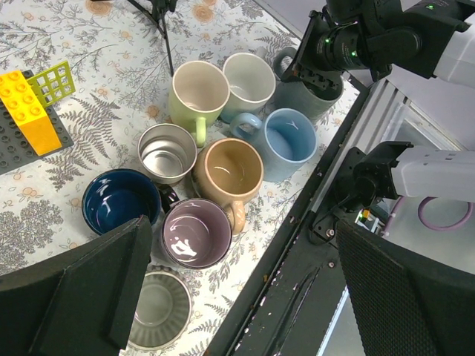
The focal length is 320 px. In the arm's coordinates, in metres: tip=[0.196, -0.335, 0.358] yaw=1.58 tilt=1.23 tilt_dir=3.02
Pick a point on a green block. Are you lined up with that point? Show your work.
Green block: at (51, 83)
Where the gripper would land if lowered vertically: (166, 265)
Offset right in the picture ≈ -0.169 m
Offset up in the picture ≈ 0.227 m
Picture right, in the arm's axes = (cos(yaw), sin(yaw)) = (cos(1.58), sin(1.58)) = (-0.009, 1.000)
Picture up, in the arm's axes = (-sin(yaw), cos(yaw)) = (-1.000, -0.009)
Move = offset right · picture right + offset up · picture up = -0.169 · (-0.009, 1.000) + 0.227 · (-1.000, -0.009) = (-0.225, -0.171) m
Target = tip + move = (0.196, -0.335) + (-0.225, -0.171) = (-0.029, -0.506) m
Length of the move = √((-0.225)² + (-0.171)²) = 0.283 m
Lined up (within 0.02 m)? 0.283 ≥ 0.02, so no
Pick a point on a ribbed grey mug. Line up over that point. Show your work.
Ribbed grey mug: at (296, 96)
Where the gripper would land if lowered vertically: (166, 265)
Offset right in the picture ≈ 0.186 m
Offset up in the picture ≈ 0.274 m
Picture right, in the arm's axes = (cos(yaw), sin(yaw)) = (cos(1.58), sin(1.58)) = (-0.009, 1.000)
Picture up, in the arm's axes = (-sin(yaw), cos(yaw)) = (-1.000, -0.009)
Move = offset right · picture right + offset up · picture up = 0.186 · (-0.009, 1.000) + 0.274 · (-1.000, -0.009) = (-0.276, 0.184) m
Target = tip + move = (0.196, -0.335) + (-0.276, 0.184) = (-0.080, -0.151) m
Length of the move = √((-0.276)² + 0.184²) = 0.332 m
Lined up to begin with (within 0.02 m)? 0.332 ≥ 0.02, so no
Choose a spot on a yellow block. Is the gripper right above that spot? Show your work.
Yellow block: at (14, 90)
Where the gripper would land if lowered vertically: (166, 265)
Offset right in the picture ≈ -0.189 m
Offset up in the picture ≈ 0.180 m
Picture right, in the arm's axes = (cos(yaw), sin(yaw)) = (cos(1.58), sin(1.58)) = (-0.009, 1.000)
Picture up, in the arm's axes = (-sin(yaw), cos(yaw)) = (-1.000, -0.009)
Move = offset right · picture right + offset up · picture up = -0.189 · (-0.009, 1.000) + 0.180 · (-1.000, -0.009) = (-0.178, -0.191) m
Target = tip + move = (0.196, -0.335) + (-0.178, -0.191) = (0.018, -0.526) m
Length of the move = √((-0.178)² + (-0.191)²) = 0.261 m
Lined up (within 0.02 m)? 0.261 ≥ 0.02, so no
